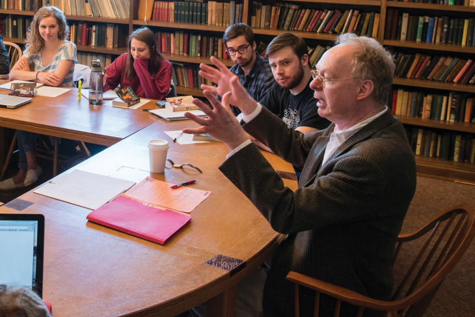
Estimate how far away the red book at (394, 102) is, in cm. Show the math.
Endpoints: (396, 89), (393, 114)
Actual size ≈ 22.8 cm
Size in pixels = √((396 - 393)² + (114 - 89)²) = 25 px
Focal length ≈ 450 px
Distance = focal length × actual size / size in pixels = 450 × 22.8 / 25 = 410.4 cm
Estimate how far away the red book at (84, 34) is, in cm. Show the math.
Endpoints: (84, 23), (84, 45)
Actual size ≈ 22.8 cm
Size in pixels = 45 - 23 = 22 px
Distance = focal length × actual size / size in pixels = 450 × 22.8 / 22 = 466.4 cm
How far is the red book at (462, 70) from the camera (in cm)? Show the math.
Endpoints: (471, 59), (454, 83)
Actual size ≈ 24.6 cm
Size in pixels = √((471 - 454)² + (83 - 59)²) = 29 px
Distance = focal length × actual size / size in pixels = 450 × 24.6 / 29 = 381.7 cm
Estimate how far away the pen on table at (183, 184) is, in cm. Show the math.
Endpoints: (170, 188), (196, 181)
Actual size ≈ 10.3 cm
Size in pixels = √((196 - 170)² + (188 - 181)²) = 27 px
Distance = focal length × actual size / size in pixels = 450 × 10.3 / 27 = 171.7 cm
